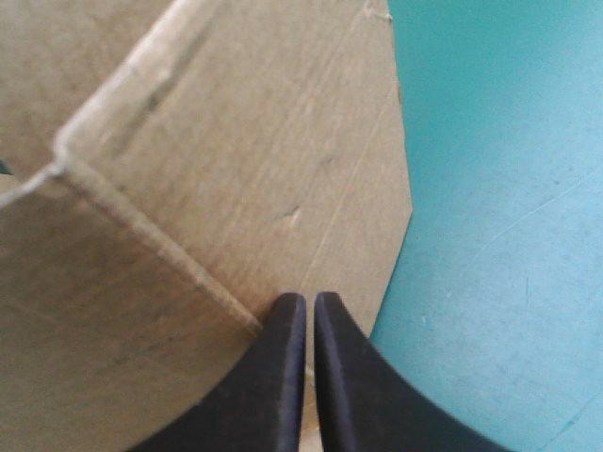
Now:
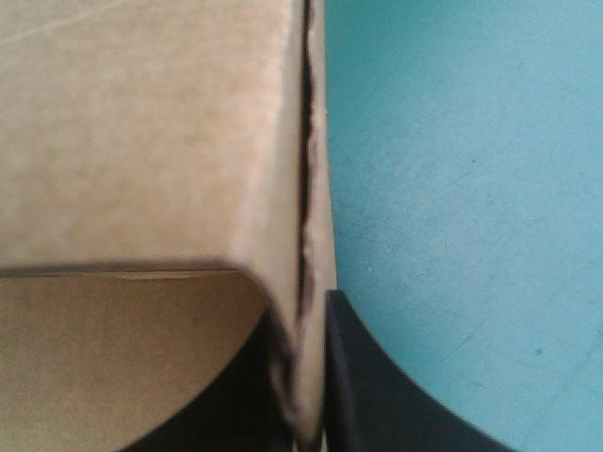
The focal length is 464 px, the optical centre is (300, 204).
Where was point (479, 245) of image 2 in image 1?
[573, 293]
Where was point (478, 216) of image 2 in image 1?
[568, 255]
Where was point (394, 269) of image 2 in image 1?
[455, 323]
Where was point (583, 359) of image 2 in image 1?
out of view
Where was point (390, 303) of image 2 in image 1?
[450, 369]
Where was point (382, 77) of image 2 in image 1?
[436, 100]
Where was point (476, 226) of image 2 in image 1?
[567, 268]
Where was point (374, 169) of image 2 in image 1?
[427, 199]
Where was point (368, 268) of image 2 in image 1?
[420, 321]
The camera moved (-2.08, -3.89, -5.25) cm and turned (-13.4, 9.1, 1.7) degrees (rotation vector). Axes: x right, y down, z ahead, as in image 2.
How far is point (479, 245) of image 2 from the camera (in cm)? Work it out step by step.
In image 1: (573, 293)
Lens distortion: small
With the camera's turn undone = (573, 293) rotated by (13.4, -9.1, -1.7) degrees = (479, 174)
Parallax in y = 174 - 245 = -71 px
Pixels from centre = 174 - 204 = -30 px
Depth = (focal length * move down - pixels from centre * move ahead) / parallax = (464 * (-3.89) - (-30) * (-5.25)) / (-71) = (-1804.96 - 157.5) / (-71) = -1962.46 / (-71) = 27.6 cm
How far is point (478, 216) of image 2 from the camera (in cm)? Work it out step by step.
In image 1: (568, 255)
Lens distortion: small
With the camera's turn undone = (568, 255) rotated by (13.4, -9.1, -1.7) degrees = (478, 140)
Parallax in y = 140 - 216 = -76 px
Pixels from centre = 140 - 204 = -64 px
Depth = (focal length * move down - pixels from centre * move ahead) / parallax = (464 * (-3.89) - (-64) * (-5.25)) / (-76) = (-1804.96 - 336) / (-76) = -2140.96 / (-76) = 28.2 cm
